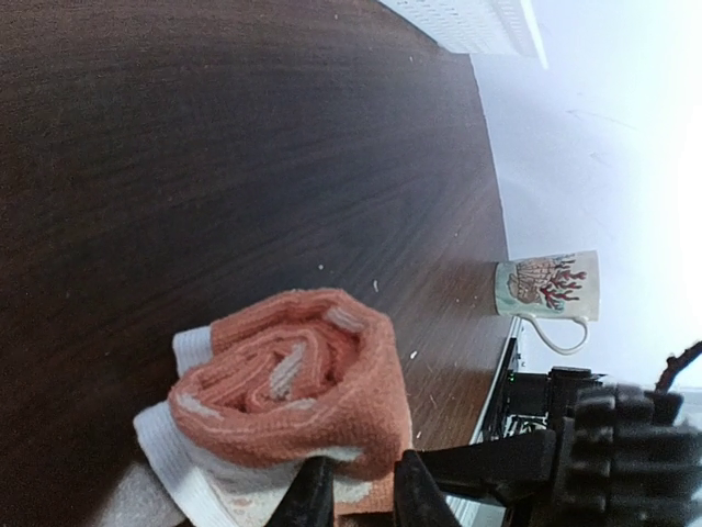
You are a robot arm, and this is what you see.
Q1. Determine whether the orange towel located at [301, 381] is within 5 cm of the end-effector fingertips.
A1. yes

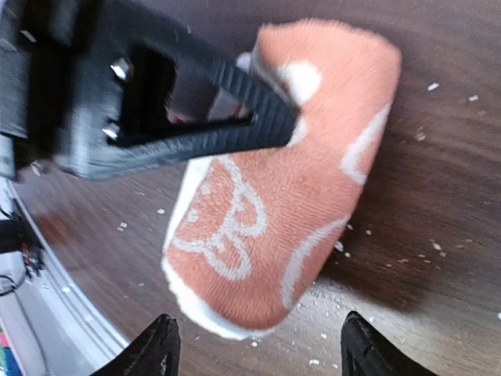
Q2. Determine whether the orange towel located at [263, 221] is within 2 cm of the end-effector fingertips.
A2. no

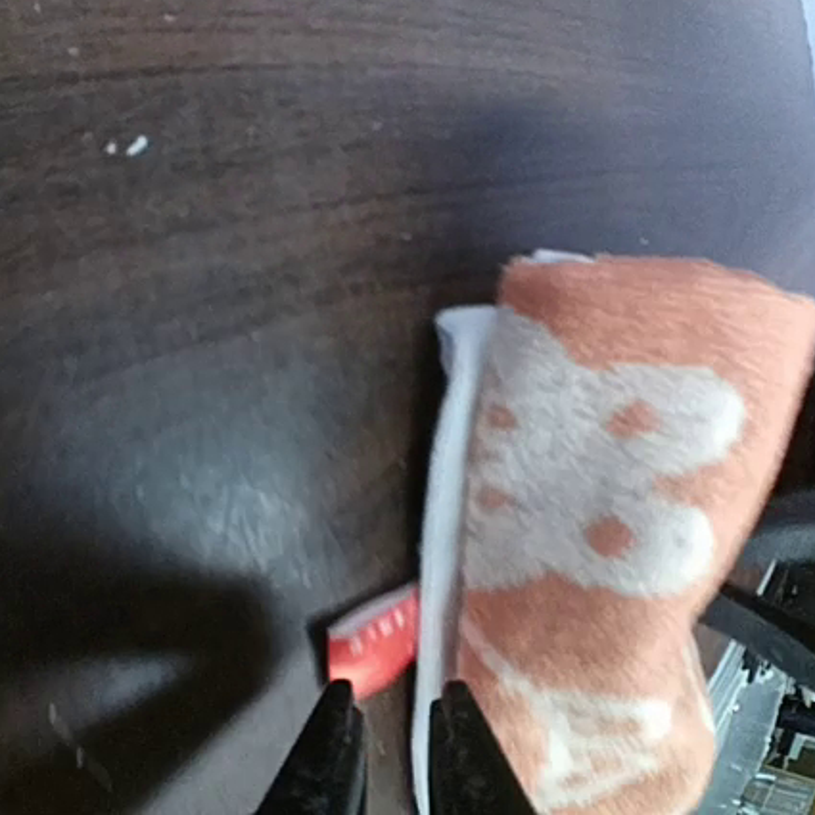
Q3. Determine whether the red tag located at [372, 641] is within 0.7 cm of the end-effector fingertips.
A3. no

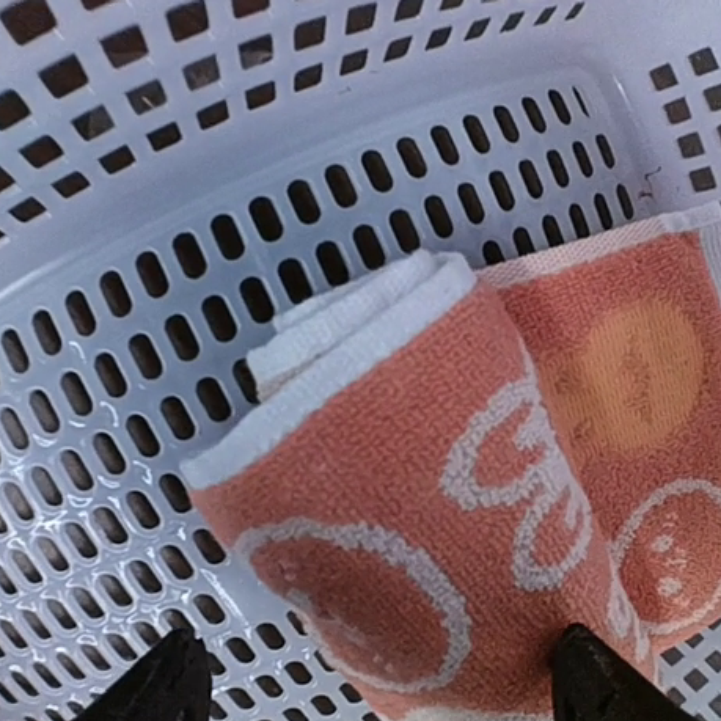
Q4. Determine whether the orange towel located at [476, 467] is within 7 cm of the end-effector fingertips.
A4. yes

